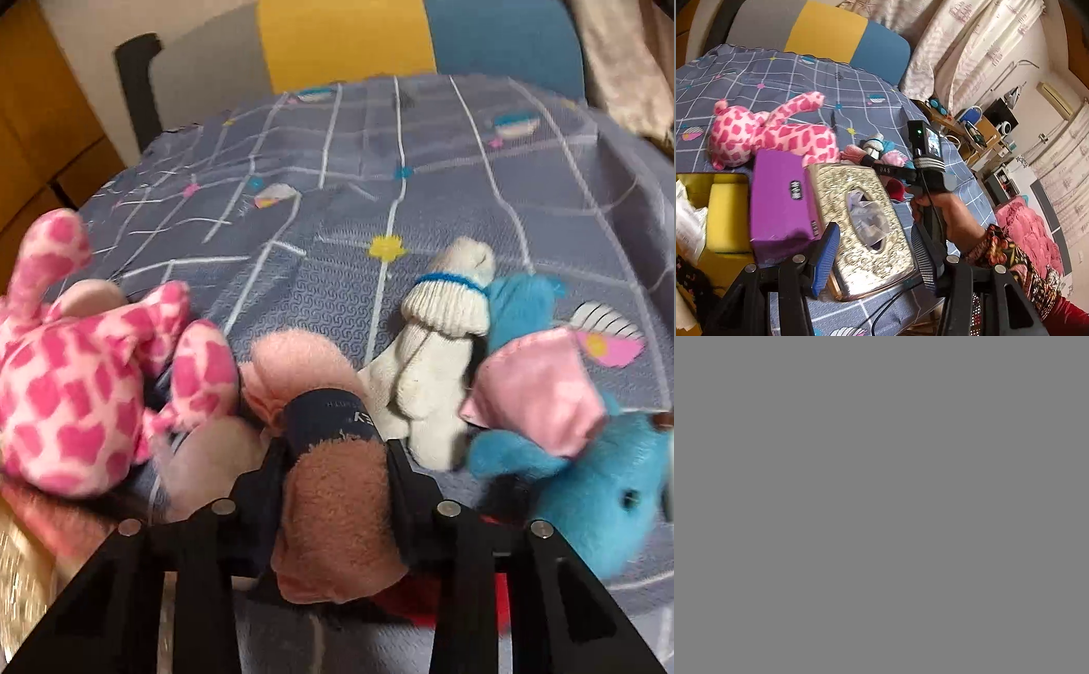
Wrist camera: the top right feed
I'm wondering how far the purple box seen at (782, 197) is from the gold embossed tissue box seen at (868, 222).
Answer: My estimate is 97 mm.
I want to know how far point (751, 159) is from the camera.
Answer: Looks like 229 mm.
I'd like to know which is nearer the camera: the purple box seen at (782, 197) or the gold embossed tissue box seen at (868, 222).
Answer: The nearer one is the purple box.
For this image, determine the depth of point (992, 203).
Answer: 2290 mm, roughly.
Compute the depth of point (774, 95) in camera coordinates.
Answer: Somewhere near 415 mm.
